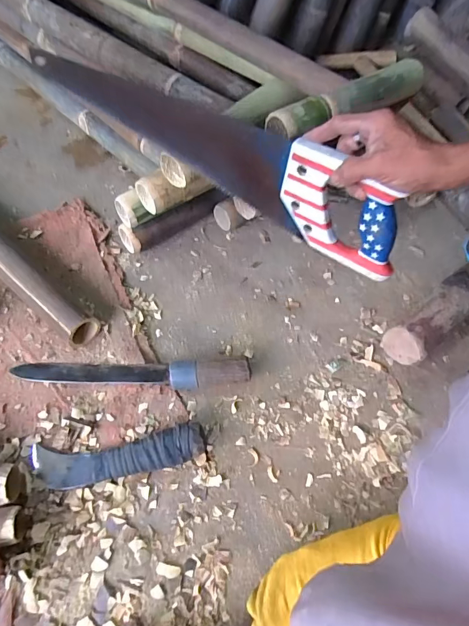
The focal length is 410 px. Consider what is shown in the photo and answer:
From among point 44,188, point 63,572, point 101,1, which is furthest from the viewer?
point 101,1

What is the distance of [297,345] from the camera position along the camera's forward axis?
61.5 cm

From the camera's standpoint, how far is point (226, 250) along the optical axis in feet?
2.304

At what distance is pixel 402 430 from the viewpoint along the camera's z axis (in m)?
0.549

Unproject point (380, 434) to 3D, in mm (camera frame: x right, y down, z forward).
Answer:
(195, 162, 548)

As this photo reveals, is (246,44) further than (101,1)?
No

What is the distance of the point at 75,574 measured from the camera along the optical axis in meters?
0.449

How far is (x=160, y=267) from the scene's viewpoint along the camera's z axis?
2.218 feet

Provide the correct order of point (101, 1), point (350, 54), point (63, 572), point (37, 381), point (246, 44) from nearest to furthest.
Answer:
point (63, 572)
point (37, 381)
point (246, 44)
point (101, 1)
point (350, 54)

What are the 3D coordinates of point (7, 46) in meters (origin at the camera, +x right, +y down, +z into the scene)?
(-0.492, -0.575, 0.892)

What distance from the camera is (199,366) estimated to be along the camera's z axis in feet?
1.798

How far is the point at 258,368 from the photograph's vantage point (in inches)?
23.31

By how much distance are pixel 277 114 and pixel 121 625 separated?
0.582 m

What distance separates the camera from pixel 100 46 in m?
0.676

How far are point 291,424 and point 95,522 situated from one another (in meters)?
0.266

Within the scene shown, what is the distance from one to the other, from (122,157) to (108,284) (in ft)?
0.928

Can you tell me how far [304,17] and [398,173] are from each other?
2.426ft

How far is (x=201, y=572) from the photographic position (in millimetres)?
458

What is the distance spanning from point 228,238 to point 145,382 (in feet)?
0.972

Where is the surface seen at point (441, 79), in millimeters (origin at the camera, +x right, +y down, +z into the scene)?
(425, -479, 844)

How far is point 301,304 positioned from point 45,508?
0.441 metres

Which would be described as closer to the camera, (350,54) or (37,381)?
(37,381)

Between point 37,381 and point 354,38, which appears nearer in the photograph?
point 37,381
